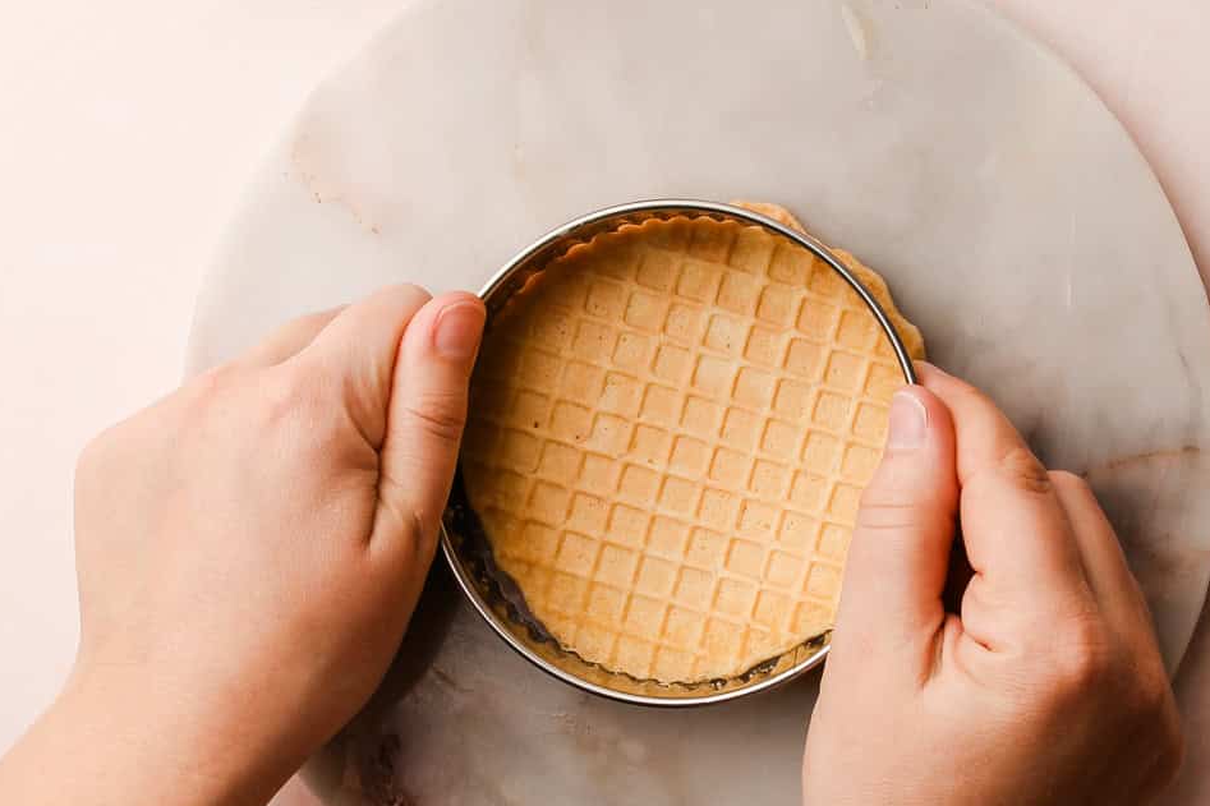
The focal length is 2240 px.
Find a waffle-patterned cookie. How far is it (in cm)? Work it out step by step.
Location: (679, 447)
Edge pixels: (633, 677), (723, 226)
Size in the image = √((723 - 633)² + (677 - 226)²) = 460 px
True size ≈ 9.8 cm
Distance = focal length · true size / size in the image = 2240 · 9.8 / 460 = 47.7 cm
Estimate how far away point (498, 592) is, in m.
0.481
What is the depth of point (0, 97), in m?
0.541
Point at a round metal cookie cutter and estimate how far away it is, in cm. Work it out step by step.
Location: (478, 547)
Edge pixels: (579, 685), (680, 202)
Size in the image = √((680 - 579)² + (685 - 202)²) = 493 px
True size ≈ 10.3 cm
Distance = focal length · true size / size in the image = 2240 · 10.3 / 493 = 46.8 cm
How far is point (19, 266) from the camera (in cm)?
54.2
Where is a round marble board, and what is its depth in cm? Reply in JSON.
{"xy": [864, 180], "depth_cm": 49.0}
